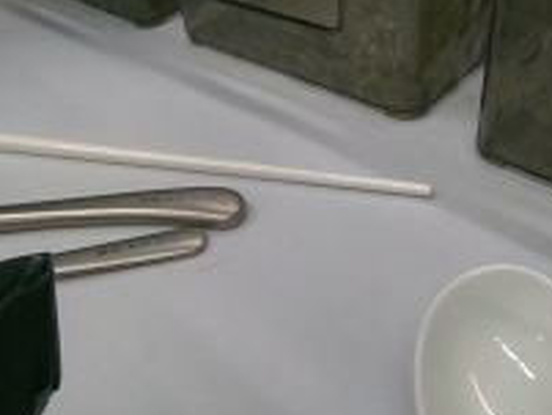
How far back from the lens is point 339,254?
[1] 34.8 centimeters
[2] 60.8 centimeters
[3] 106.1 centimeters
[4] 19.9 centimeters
[4]
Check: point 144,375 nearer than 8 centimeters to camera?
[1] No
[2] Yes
[1]
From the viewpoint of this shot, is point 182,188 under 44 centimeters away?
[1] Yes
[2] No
[1]
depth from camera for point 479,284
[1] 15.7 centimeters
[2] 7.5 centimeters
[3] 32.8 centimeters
[1]
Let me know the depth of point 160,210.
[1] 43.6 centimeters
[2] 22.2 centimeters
[2]
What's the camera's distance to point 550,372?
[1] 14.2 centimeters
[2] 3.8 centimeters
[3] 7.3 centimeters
[1]
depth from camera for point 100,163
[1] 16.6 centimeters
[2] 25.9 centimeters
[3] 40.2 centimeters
[2]
